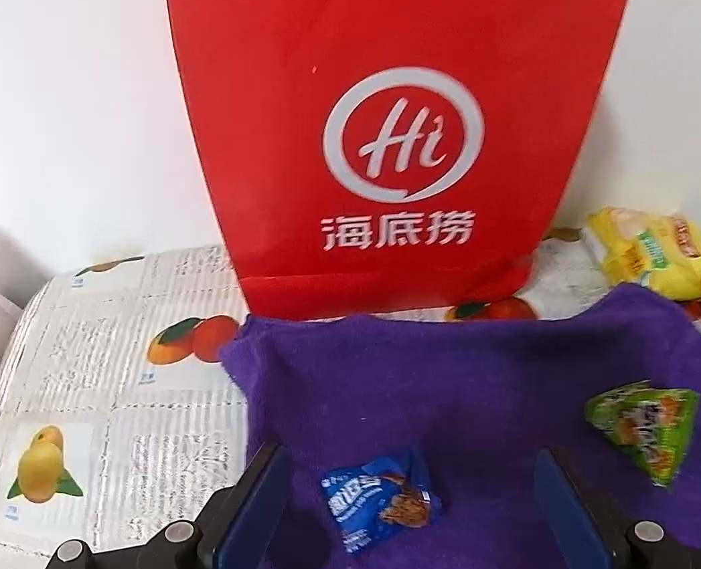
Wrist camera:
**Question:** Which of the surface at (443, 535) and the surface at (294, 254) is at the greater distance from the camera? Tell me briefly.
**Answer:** Probably the surface at (294, 254).

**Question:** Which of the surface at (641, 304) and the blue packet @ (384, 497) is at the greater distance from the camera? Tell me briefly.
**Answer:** Probably the surface at (641, 304).

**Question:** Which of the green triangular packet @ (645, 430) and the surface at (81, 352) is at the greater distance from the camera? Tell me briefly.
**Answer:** Probably the surface at (81, 352).

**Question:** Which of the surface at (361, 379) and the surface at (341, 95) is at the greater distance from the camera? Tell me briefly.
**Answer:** Probably the surface at (361, 379).

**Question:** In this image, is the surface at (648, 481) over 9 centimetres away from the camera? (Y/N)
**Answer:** Y.

